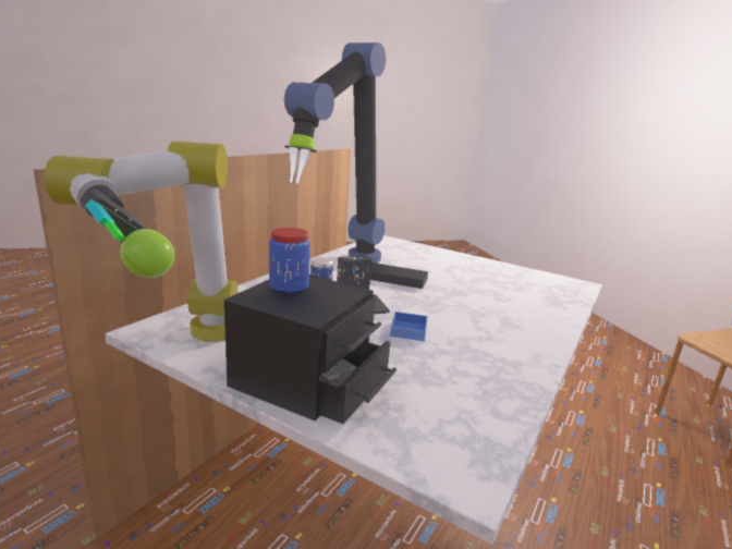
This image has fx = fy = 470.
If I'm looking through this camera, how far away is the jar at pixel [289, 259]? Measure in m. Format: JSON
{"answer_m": 0.99}
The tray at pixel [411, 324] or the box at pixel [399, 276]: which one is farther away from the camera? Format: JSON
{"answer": "box"}
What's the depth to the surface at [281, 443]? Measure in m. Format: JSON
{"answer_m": 2.08}
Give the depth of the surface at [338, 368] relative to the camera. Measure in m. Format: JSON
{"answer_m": 1.05}
